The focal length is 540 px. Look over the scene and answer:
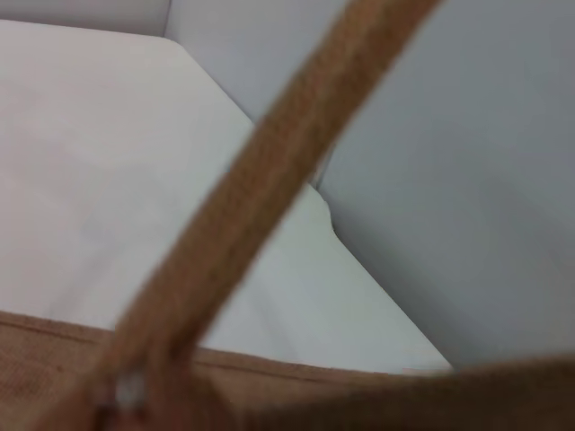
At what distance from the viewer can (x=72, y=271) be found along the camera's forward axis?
37.3 centimetres

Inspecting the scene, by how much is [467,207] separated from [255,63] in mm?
347

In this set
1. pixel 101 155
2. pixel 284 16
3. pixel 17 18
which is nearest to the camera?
pixel 101 155

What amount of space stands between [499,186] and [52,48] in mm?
526

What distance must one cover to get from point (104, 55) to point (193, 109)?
143 mm

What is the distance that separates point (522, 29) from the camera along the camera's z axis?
0.381 meters

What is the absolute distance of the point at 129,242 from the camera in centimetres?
41.4

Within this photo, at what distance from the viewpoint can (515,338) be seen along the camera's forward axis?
40.3cm

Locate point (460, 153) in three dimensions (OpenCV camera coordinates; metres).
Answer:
(0.131, -0.050, 0.430)

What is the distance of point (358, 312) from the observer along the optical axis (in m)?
0.437

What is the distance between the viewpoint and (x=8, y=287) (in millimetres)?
346

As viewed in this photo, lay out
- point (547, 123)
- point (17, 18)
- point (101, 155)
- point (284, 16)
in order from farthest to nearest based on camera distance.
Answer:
point (17, 18)
point (284, 16)
point (101, 155)
point (547, 123)

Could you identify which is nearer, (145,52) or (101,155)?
(101,155)

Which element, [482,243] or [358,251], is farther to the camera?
[358,251]

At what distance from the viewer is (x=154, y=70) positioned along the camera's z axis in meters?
0.687

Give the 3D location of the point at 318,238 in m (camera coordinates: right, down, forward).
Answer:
(0.023, 0.020, 0.503)

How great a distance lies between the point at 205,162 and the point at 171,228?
122mm

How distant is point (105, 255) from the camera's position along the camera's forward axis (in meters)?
0.395

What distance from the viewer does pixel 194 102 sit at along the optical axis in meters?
0.651

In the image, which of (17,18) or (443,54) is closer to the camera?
(443,54)

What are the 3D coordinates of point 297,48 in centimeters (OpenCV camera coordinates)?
(0.5, -18.3, 59.2)

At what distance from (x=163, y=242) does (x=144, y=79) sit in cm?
30.3

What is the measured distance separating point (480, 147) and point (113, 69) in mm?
442
